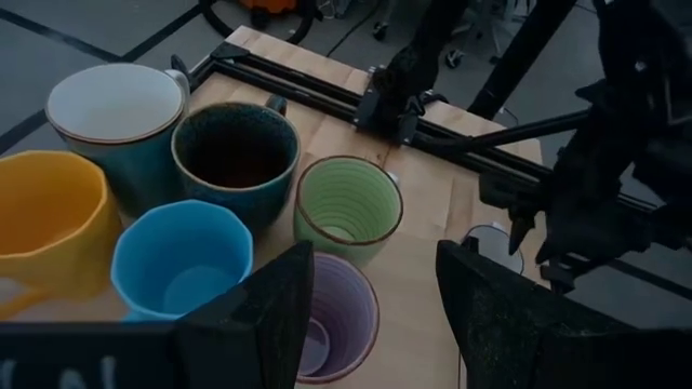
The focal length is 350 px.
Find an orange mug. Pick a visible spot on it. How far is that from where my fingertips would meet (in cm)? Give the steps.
Where the fingertips would meet: pixel (380, 258), depth ~ 11.0 cm
Orange mug: pixel (61, 226), depth ~ 28.2 cm
Forward = object depth - fingertip depth = 28.2 - 11.0 = 17.2 cm
Right of the fingertips ~ -24.4 cm
Down from the fingertips ~ 0.4 cm
Distance = sqrt(forward**2 + right**2 + down**2) = sqrt(17.2**2 + (-24.4)**2 + 0.4**2) = 29.9 cm
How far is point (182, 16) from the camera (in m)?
2.297
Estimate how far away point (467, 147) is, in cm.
69.5
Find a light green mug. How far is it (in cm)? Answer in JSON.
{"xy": [349, 203], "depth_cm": 33.1}
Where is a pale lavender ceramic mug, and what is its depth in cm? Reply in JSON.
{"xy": [344, 313], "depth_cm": 26.7}
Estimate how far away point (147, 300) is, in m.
0.253
